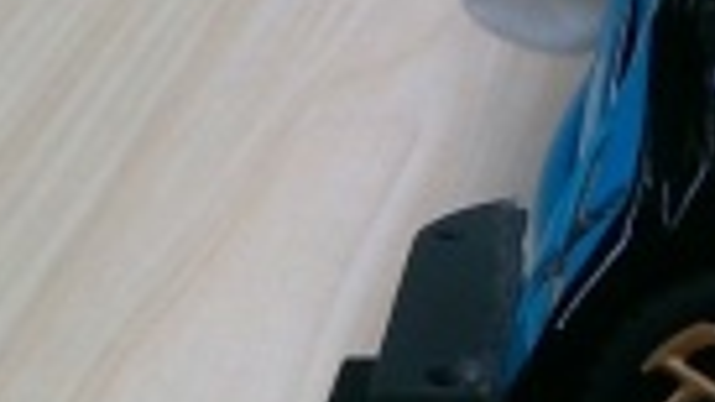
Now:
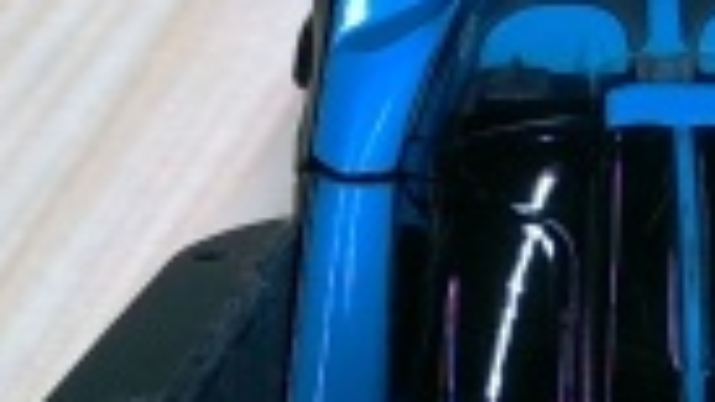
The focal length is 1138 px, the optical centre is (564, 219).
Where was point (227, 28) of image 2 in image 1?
[72, 306]
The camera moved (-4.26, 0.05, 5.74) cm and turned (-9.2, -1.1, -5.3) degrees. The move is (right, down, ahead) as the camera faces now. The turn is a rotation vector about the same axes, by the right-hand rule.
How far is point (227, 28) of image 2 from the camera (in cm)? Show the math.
Match in image 1: (72, 306)
Lens distortion: small
With the camera's turn undone = (72, 306) rotated by (9.2, 1.1, 5.3) degrees = (98, 78)
Disparity in x = 98 − 227 = -129 px
Pixels from centre = 98 − 564 = -466 px
Depth = (focal length × move right − pixels from centre × move ahead) / disparity = (1138 × (-4.26) − (-466) × 5.74) / (-129) = (-4847.88 − (-2674.84)) / (-129) = -2173.04 / (-129) = 16.8 cm
